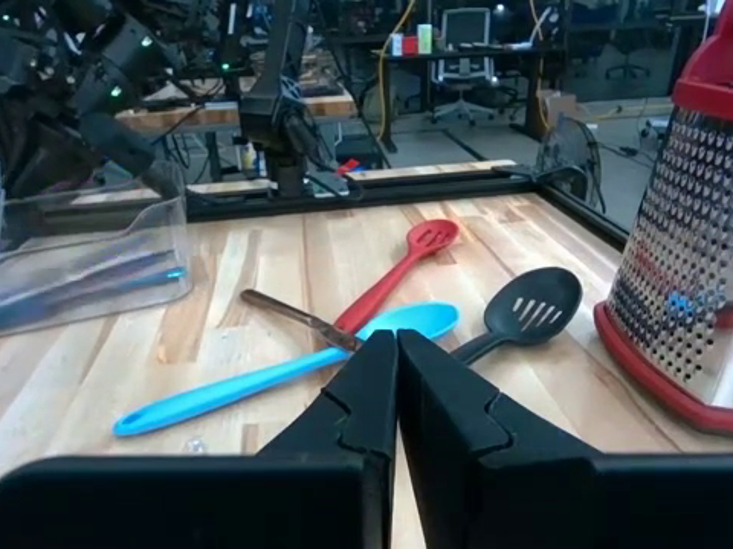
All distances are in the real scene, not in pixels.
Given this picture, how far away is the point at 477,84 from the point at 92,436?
4102 millimetres

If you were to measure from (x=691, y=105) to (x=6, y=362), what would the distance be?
55.0 centimetres

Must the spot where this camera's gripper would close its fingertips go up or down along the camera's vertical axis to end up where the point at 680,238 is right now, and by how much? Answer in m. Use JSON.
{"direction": "up", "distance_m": 0.042}

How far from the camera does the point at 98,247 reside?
447mm

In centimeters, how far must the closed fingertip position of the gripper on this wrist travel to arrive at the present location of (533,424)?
4.5

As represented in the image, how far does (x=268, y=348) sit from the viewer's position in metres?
0.423

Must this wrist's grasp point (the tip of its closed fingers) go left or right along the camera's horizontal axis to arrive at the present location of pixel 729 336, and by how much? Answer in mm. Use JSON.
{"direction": "right", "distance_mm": 212}

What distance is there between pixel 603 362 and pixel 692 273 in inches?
4.06

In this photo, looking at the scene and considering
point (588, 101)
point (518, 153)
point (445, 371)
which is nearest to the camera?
point (445, 371)

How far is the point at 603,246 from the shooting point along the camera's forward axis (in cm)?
57.2

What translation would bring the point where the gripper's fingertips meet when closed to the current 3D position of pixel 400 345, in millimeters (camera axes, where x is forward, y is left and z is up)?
(-13, 3, 5)

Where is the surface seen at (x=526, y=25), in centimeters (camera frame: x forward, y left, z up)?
(378.4, -121.4, 190.2)

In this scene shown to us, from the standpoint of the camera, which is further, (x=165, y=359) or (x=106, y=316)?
(x=106, y=316)

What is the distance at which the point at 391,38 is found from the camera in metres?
3.541

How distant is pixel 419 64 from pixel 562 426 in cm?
392.0

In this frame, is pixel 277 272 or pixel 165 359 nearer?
pixel 165 359

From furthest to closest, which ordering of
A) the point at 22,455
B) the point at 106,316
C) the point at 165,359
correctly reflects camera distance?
the point at 106,316 → the point at 165,359 → the point at 22,455

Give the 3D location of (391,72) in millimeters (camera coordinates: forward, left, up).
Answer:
(3831, -192, 1559)

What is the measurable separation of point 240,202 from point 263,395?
405 millimetres

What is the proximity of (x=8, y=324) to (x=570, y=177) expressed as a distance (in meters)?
0.720

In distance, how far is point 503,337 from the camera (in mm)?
394

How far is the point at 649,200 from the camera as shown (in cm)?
36.2

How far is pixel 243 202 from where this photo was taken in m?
0.711

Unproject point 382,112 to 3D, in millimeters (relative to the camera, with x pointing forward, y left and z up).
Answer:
(3856, -122, 1259)

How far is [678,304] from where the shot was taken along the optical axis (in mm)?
329

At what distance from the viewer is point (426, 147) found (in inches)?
143.61

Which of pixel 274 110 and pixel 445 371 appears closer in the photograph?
pixel 445 371
